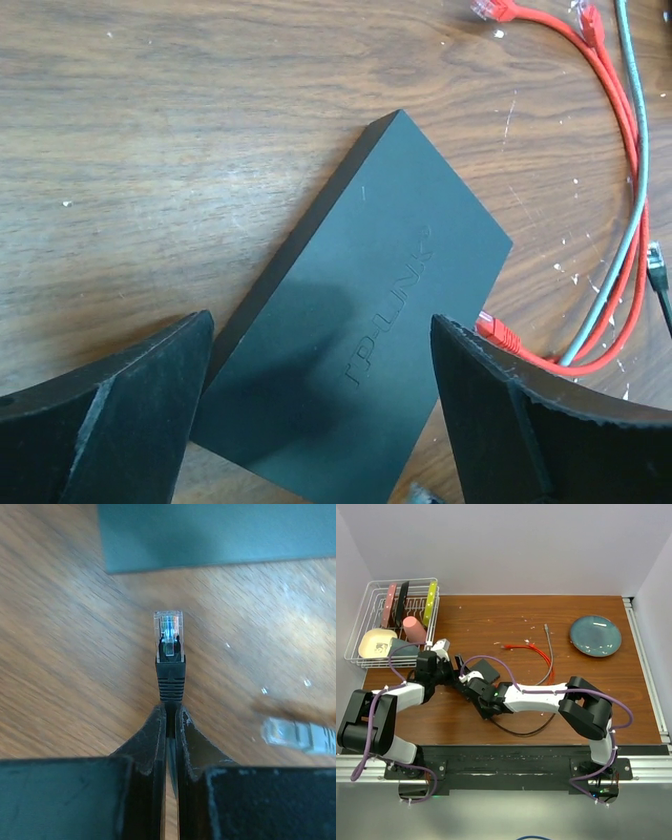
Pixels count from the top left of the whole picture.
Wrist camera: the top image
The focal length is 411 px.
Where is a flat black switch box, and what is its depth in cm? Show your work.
Position in the image: (362, 325)
Opposite edges: (271, 481), (436, 150)
Size in the image = √((436 - 271)² + (481 - 150)²) = 370 px
True size ≈ 15.8 cm
Distance = focal length · true size / size in the image = 411 · 15.8 / 370 = 17.6 cm
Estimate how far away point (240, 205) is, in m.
0.17
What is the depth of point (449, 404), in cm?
12.5
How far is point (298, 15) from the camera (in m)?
0.19
